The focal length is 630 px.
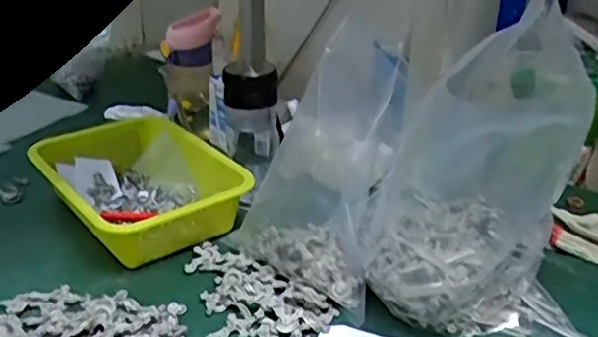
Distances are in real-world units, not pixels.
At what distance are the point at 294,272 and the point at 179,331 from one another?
0.141 m

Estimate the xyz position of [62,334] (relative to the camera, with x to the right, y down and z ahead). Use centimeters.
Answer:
(-20.9, 14.6, 55.5)

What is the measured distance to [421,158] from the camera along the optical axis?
865mm

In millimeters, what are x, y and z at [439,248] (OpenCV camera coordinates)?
(139, 80, 624)

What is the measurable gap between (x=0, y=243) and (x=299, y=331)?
15.40 inches

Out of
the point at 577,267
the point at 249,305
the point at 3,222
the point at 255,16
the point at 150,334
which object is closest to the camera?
the point at 150,334

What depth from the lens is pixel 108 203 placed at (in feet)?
2.697

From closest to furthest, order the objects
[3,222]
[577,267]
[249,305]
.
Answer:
[249,305] → [577,267] → [3,222]

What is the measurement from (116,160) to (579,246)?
62.9cm

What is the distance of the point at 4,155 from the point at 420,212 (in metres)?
0.657

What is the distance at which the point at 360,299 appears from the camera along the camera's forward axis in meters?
0.636

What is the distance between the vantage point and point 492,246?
25.47 inches

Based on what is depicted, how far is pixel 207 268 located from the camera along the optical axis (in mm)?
703

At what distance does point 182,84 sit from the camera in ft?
3.369

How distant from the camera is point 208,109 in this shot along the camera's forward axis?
1027 mm

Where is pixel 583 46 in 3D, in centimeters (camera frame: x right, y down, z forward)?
(109.2, -46.6, 241.2)

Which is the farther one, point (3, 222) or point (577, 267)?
point (3, 222)

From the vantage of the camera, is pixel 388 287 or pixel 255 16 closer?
pixel 388 287

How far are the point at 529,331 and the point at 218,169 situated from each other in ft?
1.361

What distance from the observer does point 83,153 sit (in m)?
0.880

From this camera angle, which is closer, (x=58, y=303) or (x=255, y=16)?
(x=58, y=303)

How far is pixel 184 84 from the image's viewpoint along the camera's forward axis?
102.7 cm

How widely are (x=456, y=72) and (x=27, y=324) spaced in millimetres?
552
